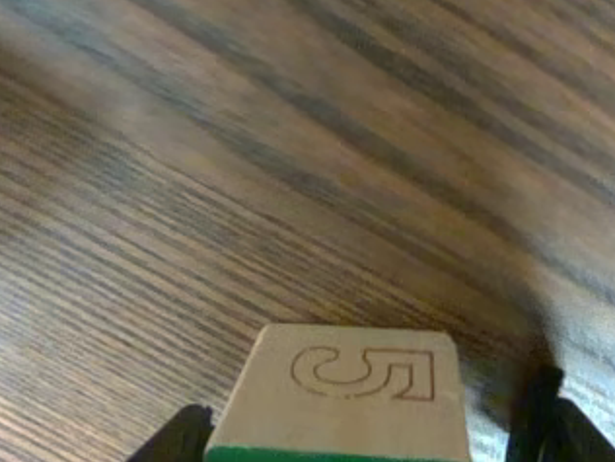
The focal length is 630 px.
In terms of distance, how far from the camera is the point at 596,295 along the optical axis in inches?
3.62

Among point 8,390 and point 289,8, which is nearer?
point 289,8

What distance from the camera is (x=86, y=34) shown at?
0.091 metres

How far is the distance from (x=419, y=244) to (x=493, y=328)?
0.018 m

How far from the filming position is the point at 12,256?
104mm

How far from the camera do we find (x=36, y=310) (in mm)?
106

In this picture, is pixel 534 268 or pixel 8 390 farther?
pixel 8 390

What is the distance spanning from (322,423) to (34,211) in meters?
0.057

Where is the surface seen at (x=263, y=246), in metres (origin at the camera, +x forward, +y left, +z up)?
(0.097, 0.007, -0.002)

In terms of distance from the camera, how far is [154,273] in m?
0.101

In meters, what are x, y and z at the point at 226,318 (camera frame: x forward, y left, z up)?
(0.102, 0.013, -0.014)

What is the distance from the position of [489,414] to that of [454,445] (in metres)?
0.030

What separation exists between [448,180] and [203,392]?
5.3cm

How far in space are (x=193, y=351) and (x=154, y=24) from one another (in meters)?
0.051

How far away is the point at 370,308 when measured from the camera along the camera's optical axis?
0.098 metres

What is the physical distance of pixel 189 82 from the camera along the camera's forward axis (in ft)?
0.299

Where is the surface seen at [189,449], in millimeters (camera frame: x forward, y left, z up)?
(78, 14, -26)

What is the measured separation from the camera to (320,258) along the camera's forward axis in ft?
0.317

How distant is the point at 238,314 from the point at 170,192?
2.2 centimetres

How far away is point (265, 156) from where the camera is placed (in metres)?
0.093

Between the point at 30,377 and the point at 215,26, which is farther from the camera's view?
the point at 30,377
